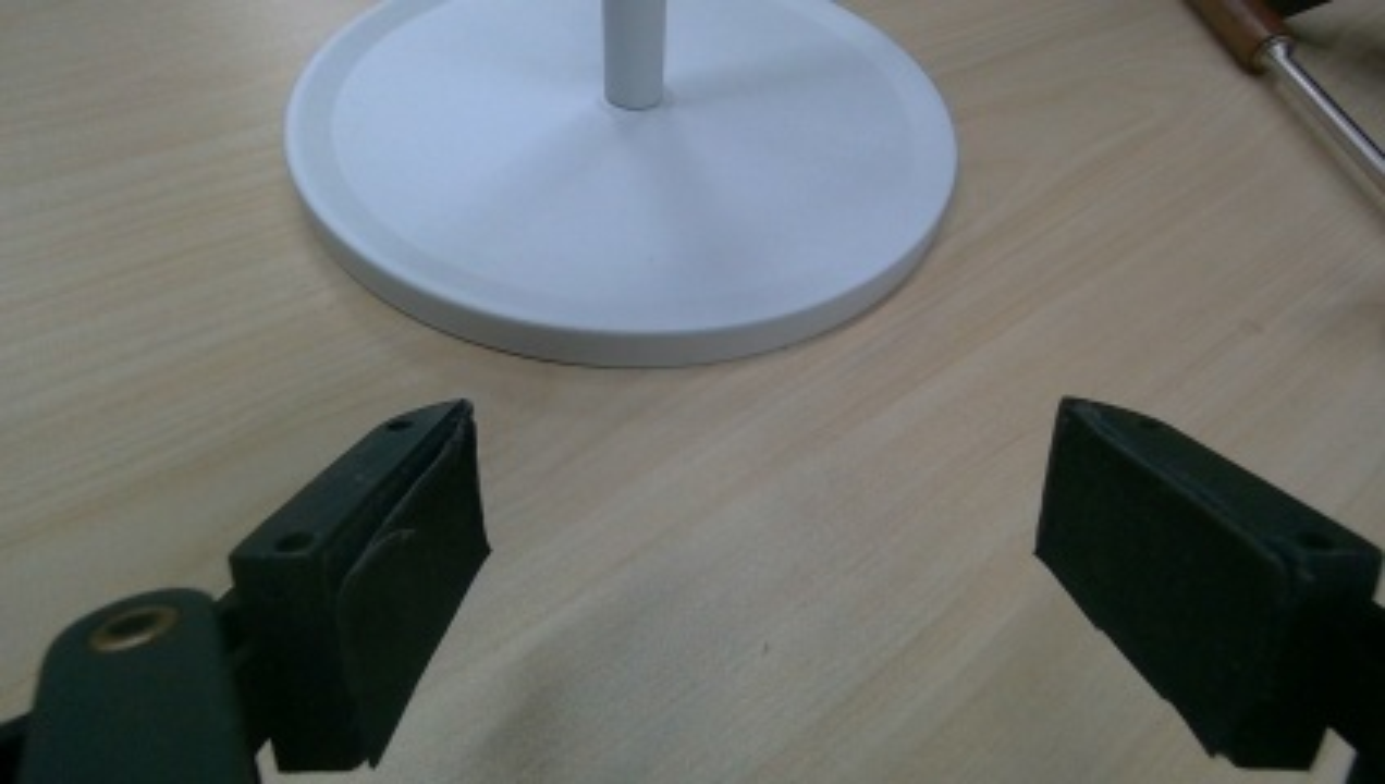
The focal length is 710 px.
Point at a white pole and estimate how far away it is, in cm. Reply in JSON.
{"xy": [632, 73], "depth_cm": 21.6}
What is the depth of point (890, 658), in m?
0.140
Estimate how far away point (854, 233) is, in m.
0.199
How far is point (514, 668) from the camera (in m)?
0.133
